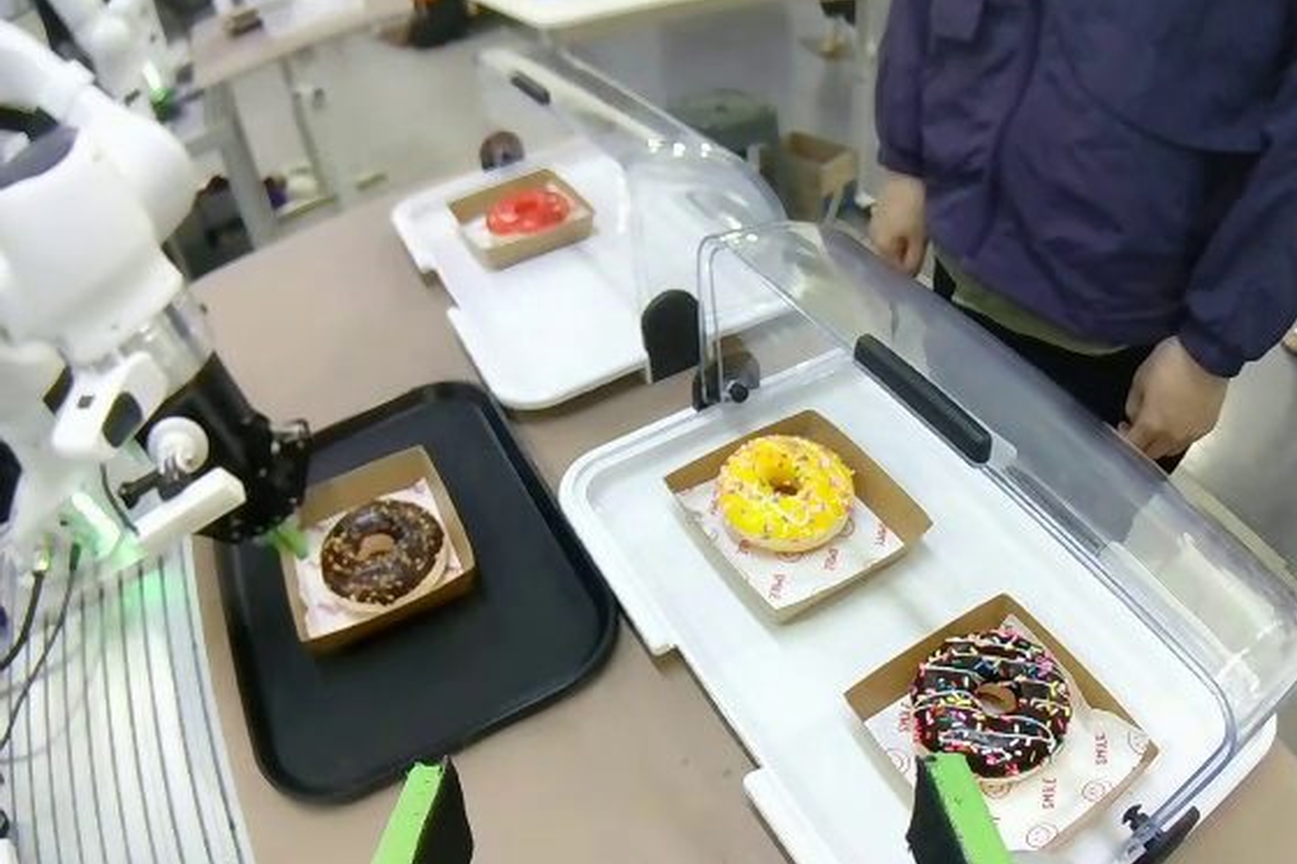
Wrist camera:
Input: Which way across the photo must the white display tray @ (547, 327) be dragged so that it reaches the yellow donut @ (783, 485)? Pick right or left.
a: right
b: left
Output: a: right
Input: in this photo, which way does the sprinkled donut @ (990, 693) have to slide to end up at the yellow donut @ (783, 485): right or left?
a: left
b: right
Output: a: left
Input: Can you confirm whether the yellow donut @ (783, 485) is wider than 6.8 centimeters?
a: Yes
b: No
Output: a: Yes
Input: If the white display tray @ (547, 327) stays put, which way does the black tray @ (341, 716) go to reach it, right or left?
a: right
b: left
Output: a: right
Input: Image-space vertical direction needed to move the yellow donut @ (783, 485) onto the white display tray @ (547, 327): up or down?
a: down
b: up
Output: b: up
Input: If a person carried the sprinkled donut @ (990, 693) to the white display tray @ (547, 327), would they be moving it farther from the camera or closer to the camera?
a: closer
b: farther
Output: b: farther
Input: Down or up: in the picture, where is the black tray @ (341, 716) compared with the white display tray @ (547, 327)?
a: down
b: up
Output: a: down
Input: Which is it in the photo: is the sprinkled donut @ (990, 693) up or down from the yellow donut @ (783, 485)?
a: down
b: up
Output: a: down
